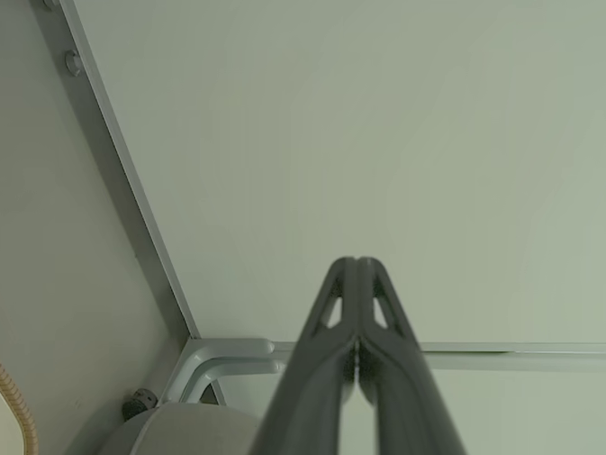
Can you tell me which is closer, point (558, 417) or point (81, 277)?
point (81, 277)

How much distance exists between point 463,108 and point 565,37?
0.487ft

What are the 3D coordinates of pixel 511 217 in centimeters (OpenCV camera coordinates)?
(33.1, -1.7, 67.0)

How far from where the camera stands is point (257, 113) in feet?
2.148

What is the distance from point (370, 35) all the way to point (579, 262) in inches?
19.64

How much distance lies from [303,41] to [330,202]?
9.52 inches

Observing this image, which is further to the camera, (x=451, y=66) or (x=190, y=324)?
(x=190, y=324)

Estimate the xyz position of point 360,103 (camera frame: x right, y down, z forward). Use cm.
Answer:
(8.3, -17.6, 62.1)

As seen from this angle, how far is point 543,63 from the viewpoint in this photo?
21.48 inches

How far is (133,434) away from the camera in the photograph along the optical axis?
28.45 inches

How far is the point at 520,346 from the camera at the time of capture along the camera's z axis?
0.808 metres

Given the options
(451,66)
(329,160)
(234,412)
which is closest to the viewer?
(451,66)

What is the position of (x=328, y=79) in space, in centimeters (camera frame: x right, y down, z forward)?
(3.7, -20.4, 61.1)

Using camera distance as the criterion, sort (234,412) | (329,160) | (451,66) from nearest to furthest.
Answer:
(451,66), (329,160), (234,412)

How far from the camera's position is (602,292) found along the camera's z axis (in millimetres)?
712

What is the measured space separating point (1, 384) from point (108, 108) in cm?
43.1

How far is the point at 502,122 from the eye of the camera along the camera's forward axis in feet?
1.955

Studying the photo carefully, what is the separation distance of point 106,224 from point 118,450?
372mm

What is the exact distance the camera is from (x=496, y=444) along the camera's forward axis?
975 millimetres

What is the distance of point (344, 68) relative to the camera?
600mm

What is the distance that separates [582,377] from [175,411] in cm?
78.9

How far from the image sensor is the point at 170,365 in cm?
96.6

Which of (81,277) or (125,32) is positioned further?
(81,277)
